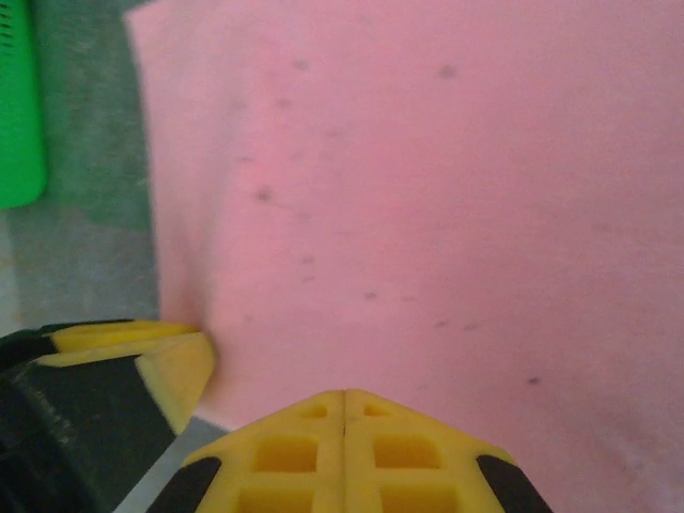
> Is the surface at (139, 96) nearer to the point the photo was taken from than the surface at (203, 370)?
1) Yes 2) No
2
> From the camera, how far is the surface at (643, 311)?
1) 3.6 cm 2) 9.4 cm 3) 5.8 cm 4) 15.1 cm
2
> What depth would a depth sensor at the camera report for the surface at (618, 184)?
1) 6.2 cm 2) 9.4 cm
2
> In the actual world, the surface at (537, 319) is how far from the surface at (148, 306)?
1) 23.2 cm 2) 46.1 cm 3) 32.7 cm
1
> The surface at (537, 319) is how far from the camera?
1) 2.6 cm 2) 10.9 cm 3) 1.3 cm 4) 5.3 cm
2
